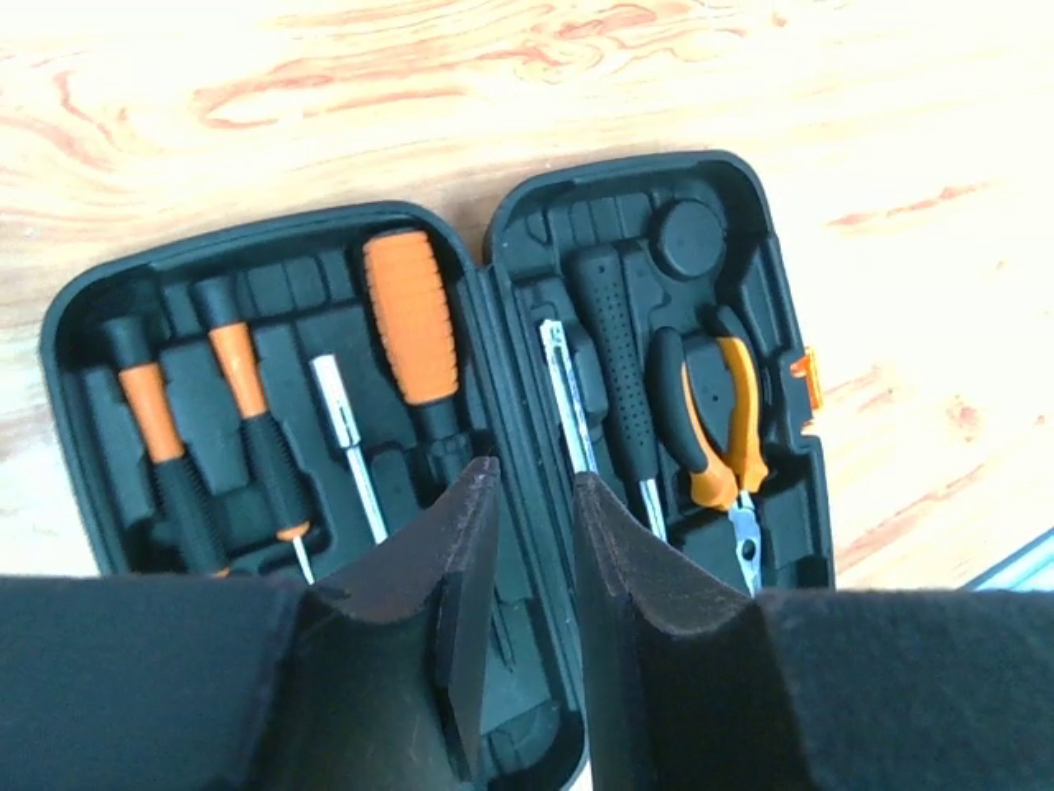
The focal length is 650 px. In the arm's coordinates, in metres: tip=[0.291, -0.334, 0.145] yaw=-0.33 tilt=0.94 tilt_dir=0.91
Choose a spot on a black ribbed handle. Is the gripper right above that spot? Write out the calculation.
Black ribbed handle: at (185, 503)
Where the gripper would land: (422, 446)
Gap right in the image ≈ -0.080 m
Gap up in the image ≈ -0.018 m
Image right, in the arm's axes = (cos(yaw), sin(yaw)) = (cos(-0.33), sin(-0.33)) = (0.946, -0.324)
Image up, in the arm's axes = (-sin(yaw), cos(yaw)) = (0.324, 0.946)
Move = gap right * image right + gap up * image up = -0.080 * (0.946, -0.324) + (-0.018) * (0.324, 0.946) = (-0.082, 0.009) m
New position = tip + move = (0.291, -0.334) + (-0.082, 0.009) = (0.209, -0.325) m
Length of the move = sqrt((-0.082)^2 + 0.009^2) = 0.082 m
Lined up (within 0.02 m)? 0.082 >= 0.02, so no
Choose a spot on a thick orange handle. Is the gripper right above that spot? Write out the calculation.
Thick orange handle: at (404, 280)
Where the gripper would land: (422, 446)
Gap right in the image ≈ -0.011 m
Gap up in the image ≈ 0.061 m
Image right, in the arm's axes = (cos(yaw), sin(yaw)) = (cos(-0.33), sin(-0.33)) = (0.946, -0.324)
Image up, in the arm's axes = (-sin(yaw), cos(yaw)) = (0.324, 0.946)
Move = gap right * image right + gap up * image up = -0.011 * (0.946, -0.324) + 0.061 * (0.324, 0.946) = (0.009, 0.061) m
New position = tip + move = (0.291, -0.334) + (0.009, 0.061) = (0.300, -0.273) m
Length of the move = sqrt(0.009^2 + 0.061^2) = 0.062 m
Lined up (within 0.02 m)? 0.062 >= 0.02, so no
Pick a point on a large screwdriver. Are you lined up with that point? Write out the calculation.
Large screwdriver: at (598, 280)
Where the gripper would land: (422, 446)
Gap right in the image ≈ 0.075 m
Gap up in the image ≈ 0.071 m
Image right, in the arm's axes = (cos(yaw), sin(yaw)) = (cos(-0.33), sin(-0.33)) = (0.946, -0.324)
Image up, in the arm's axes = (-sin(yaw), cos(yaw)) = (0.324, 0.946)
Move = gap right * image right + gap up * image up = 0.075 * (0.946, -0.324) + 0.071 * (0.324, 0.946) = (0.094, 0.043) m
New position = tip + move = (0.291, -0.334) + (0.094, 0.043) = (0.385, -0.291) m
Length of the move = sqrt(0.094^2 + 0.043^2) = 0.103 m
Lined up (within 0.02 m)? 0.103 >= 0.02, so no
